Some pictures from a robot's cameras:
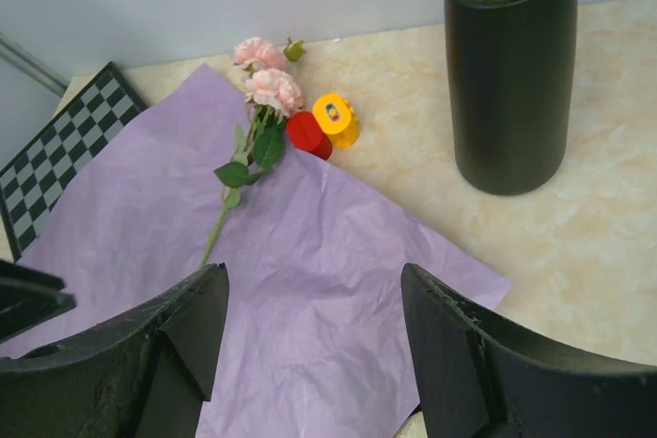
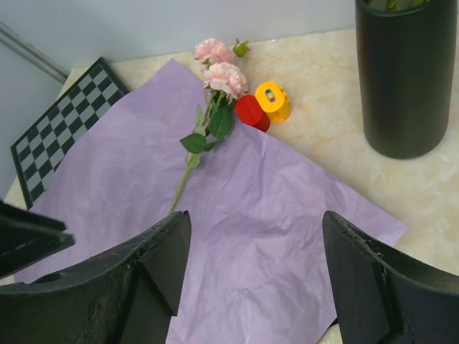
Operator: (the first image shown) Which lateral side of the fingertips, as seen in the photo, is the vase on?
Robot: Right.
